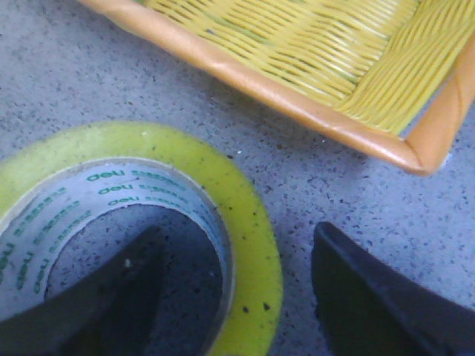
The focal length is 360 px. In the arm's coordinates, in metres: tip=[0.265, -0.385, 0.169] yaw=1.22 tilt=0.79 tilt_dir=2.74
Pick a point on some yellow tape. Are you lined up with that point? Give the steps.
Yellow tape: at (246, 333)
Where the gripper would land if it went straight down: (236, 266)
Gap right in the picture ≈ 0.002 m
Gap up in the picture ≈ -0.018 m
Picture right, in the arm's axes = (cos(yaw), sin(yaw)) = (cos(1.22), sin(1.22)) = (0.344, 0.939)
Picture up, in the arm's axes = (-sin(yaw), cos(yaw)) = (-0.939, 0.344)
Move = gap right * picture right + gap up * picture up = 0.002 * (0.344, 0.939) + (-0.018) * (-0.939, 0.344) = (0.018, -0.004) m
Goal = tip + move = (0.265, -0.385) + (0.018, -0.004) = (0.283, -0.389) m
Length of the move = sqrt(0.018^2 + (-0.004)^2) = 0.018 m
Lined up (within 0.02 m)? 0.018 < 0.02, so yes
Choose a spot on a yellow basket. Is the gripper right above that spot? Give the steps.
Yellow basket: at (352, 68)
Where the gripper would land if it went straight down: (236, 266)
Gap right in the picture ≈ 0.065 m
Gap up in the picture ≈ 0.115 m
Picture right, in the arm's axes = (cos(yaw), sin(yaw)) = (cos(1.22), sin(1.22)) = (0.344, 0.939)
Picture up, in the arm's axes = (-sin(yaw), cos(yaw)) = (-0.939, 0.344)
Move = gap right * picture right + gap up * picture up = 0.065 * (0.344, 0.939) + 0.115 * (-0.939, 0.344) = (-0.086, 0.101) m
Goal = tip + move = (0.265, -0.385) + (-0.086, 0.101) = (0.179, -0.284) m
Length of the move = sqrt((-0.086)^2 + 0.101^2) = 0.133 m
Lined up (within 0.02 m)? 0.133 >= 0.02, so no
